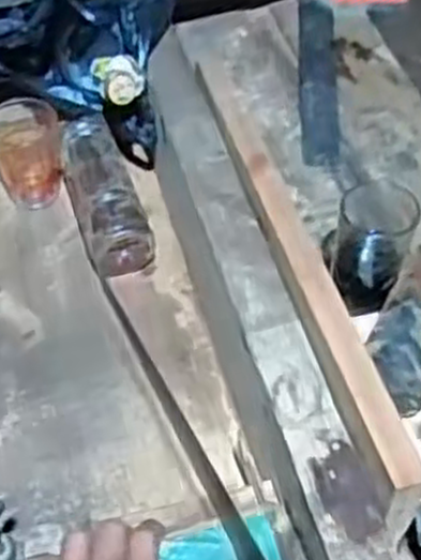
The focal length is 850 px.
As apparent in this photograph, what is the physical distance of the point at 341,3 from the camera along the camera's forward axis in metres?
1.08

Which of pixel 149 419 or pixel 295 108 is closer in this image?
pixel 149 419

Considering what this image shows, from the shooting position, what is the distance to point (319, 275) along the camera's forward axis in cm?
63.8

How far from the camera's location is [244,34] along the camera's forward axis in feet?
3.45

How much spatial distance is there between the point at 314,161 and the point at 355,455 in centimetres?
40.9

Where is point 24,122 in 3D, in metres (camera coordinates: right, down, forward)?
(-0.184, -0.153, 0.851)

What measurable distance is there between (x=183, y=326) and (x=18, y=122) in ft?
0.89

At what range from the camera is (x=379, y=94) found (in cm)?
96.9

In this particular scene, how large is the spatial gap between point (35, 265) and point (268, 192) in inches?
9.46

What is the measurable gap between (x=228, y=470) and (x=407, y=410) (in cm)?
14.4

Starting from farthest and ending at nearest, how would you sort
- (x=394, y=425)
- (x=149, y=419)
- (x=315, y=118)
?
(x=315, y=118), (x=149, y=419), (x=394, y=425)

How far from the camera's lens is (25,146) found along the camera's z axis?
2.703 feet

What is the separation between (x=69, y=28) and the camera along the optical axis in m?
0.85

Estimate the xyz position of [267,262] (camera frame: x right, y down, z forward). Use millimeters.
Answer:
(43, -12, 674)

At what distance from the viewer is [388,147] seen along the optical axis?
91.8cm

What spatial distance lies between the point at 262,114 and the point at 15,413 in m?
0.44

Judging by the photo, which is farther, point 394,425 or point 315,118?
point 315,118

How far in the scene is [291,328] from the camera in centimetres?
63.2

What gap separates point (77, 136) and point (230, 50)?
271mm

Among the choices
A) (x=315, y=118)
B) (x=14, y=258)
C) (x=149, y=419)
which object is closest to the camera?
(x=149, y=419)

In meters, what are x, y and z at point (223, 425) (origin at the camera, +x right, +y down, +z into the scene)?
(0.011, 0.120, 0.693)

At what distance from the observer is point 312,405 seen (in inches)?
23.16

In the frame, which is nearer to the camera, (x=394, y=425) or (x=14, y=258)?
(x=394, y=425)
